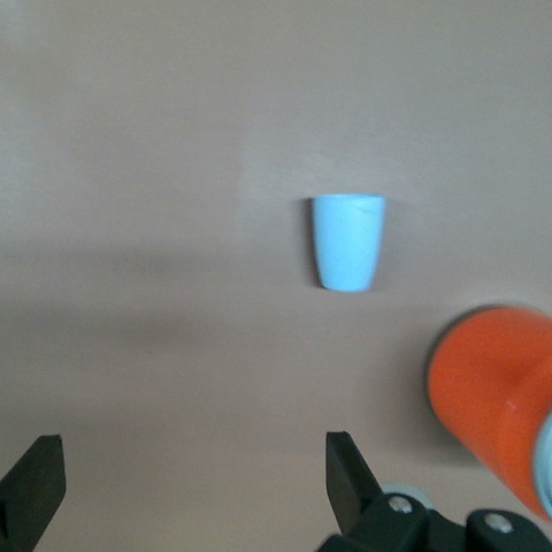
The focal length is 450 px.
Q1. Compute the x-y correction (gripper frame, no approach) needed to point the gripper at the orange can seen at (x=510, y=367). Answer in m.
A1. 0.283 m right and 0.054 m down

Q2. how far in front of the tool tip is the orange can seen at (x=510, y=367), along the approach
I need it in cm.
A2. about 24.6 cm

